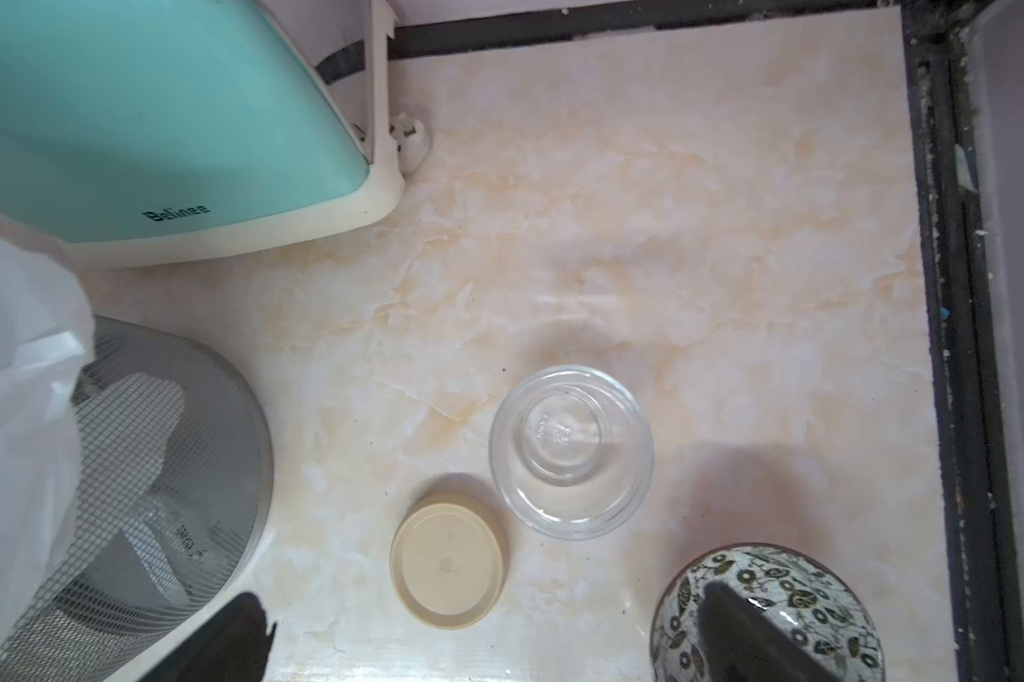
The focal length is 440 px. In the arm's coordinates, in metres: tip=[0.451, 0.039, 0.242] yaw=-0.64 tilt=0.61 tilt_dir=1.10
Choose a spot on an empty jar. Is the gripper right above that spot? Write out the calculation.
Empty jar: pixel (572, 453)
Where the gripper would land: (522, 481)
Offset right in the picture ≈ 0.036 m
Offset up in the picture ≈ 0.020 m
Picture right, in the arm's axes = (cos(yaw), sin(yaw)) = (cos(-0.64), sin(-0.64)) = (0.802, -0.597)
Picture up, in the arm's axes = (-sin(yaw), cos(yaw)) = (0.597, 0.802)
Move = offset right × picture right + offset up × picture up = 0.036 × (0.802, -0.597) + 0.020 × (0.597, 0.802) = (0.041, -0.005) m
New position = tip + move = (0.451, 0.039) + (0.041, -0.005) = (0.492, 0.034) m
Distance to move = √(0.041² + (-0.005)²) = 0.041 m
Lined up (within 0.02 m)? 0.041 ≥ 0.02, so no
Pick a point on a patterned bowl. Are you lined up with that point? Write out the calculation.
Patterned bowl: pixel (826, 611)
Where the gripper would land: (522, 481)
Offset right in the picture ≈ 0.180 m
Offset up in the picture ≈ -0.063 m
Picture right, in the arm's axes = (cos(yaw), sin(yaw)) = (cos(-0.64), sin(-0.64)) = (0.802, -0.597)
Picture up, in the arm's axes = (-sin(yaw), cos(yaw)) = (0.597, 0.802)
Move = offset right × picture right + offset up × picture up = 0.180 × (0.802, -0.597) + (-0.063) × (0.597, 0.802) = (0.107, -0.158) m
New position = tip + move = (0.451, 0.039) + (0.107, -0.158) = (0.558, -0.119) m
Distance to move = √(0.107² + (-0.158)²) = 0.191 m
Lined up (within 0.02 m)? 0.191 ≥ 0.02, so no
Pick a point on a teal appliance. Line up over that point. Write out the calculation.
Teal appliance: pixel (104, 117)
Where the gripper would land: (522, 481)
Offset right in the picture ≈ -0.197 m
Offset up in the picture ≈ 0.175 m
Picture right, in the arm's axes = (cos(yaw), sin(yaw)) = (cos(-0.64), sin(-0.64)) = (0.802, -0.597)
Picture up, in the arm's axes = (-sin(yaw), cos(yaw)) = (0.597, 0.802)
Move = offset right × picture right + offset up × picture up = -0.197 × (0.802, -0.597) + 0.175 × (0.597, 0.802) = (-0.054, 0.258) m
New position = tip + move = (0.451, 0.039) + (-0.054, 0.258) = (0.397, 0.297) m
Distance to move = √((-0.054)² + 0.258²) = 0.264 m
Lined up to begin with (within 0.02 m)? 0.264 ≥ 0.02, so no
